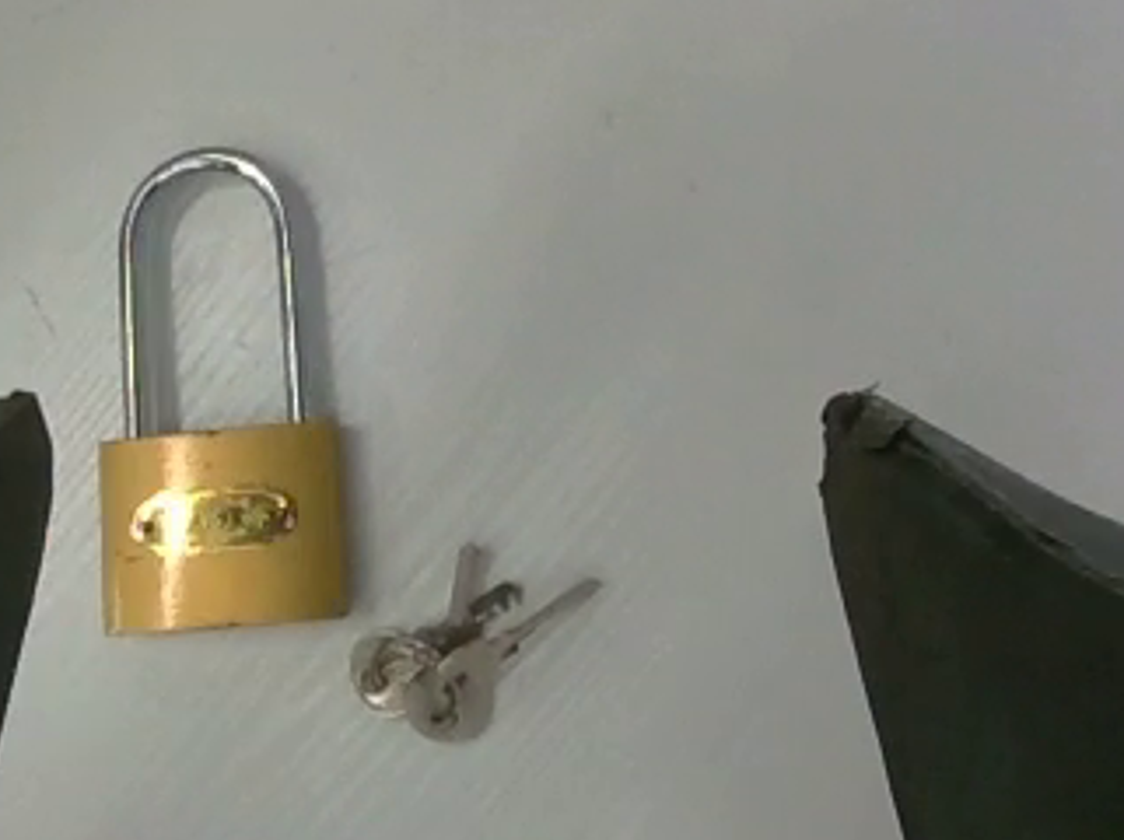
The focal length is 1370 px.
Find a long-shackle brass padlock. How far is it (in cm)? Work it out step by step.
Position in the image: (222, 523)
Edge pixels: (196, 152), (227, 623)
Size in the image = √((227 - 196)² + (623 - 152)²) = 472 px
Physical size ≈ 11.6 cm
Depth = focal length · physical size / size in the image = 1370 · 11.6 / 472 = 33.7 cm
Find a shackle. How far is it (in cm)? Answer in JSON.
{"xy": [215, 159], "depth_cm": 34.2}
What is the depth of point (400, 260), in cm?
33.1
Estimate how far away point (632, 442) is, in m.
0.313
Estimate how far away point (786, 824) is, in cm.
29.2
